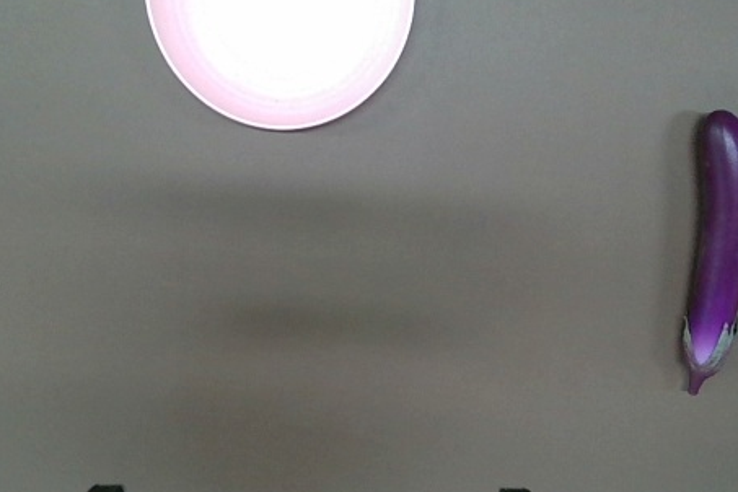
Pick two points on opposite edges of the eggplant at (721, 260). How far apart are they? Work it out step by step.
Real span ≈ 22.1 cm
Edge pixels: (713, 373), (732, 115)
Span in the image = √((732 − 713)² + (373 − 115)²) = 259 px
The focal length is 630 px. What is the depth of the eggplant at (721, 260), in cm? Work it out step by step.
Distance = focal length × real span ÷ span in the image = 630 × 22.1 ÷ 259 = 53.8 cm
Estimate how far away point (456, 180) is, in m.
0.525
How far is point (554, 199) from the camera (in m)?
0.531
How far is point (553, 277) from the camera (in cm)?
54.9
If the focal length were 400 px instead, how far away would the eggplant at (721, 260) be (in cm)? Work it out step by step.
Distance = focal length × real span ÷ span in the image = 400 × 22.1 ÷ 259 = 34.1 cm
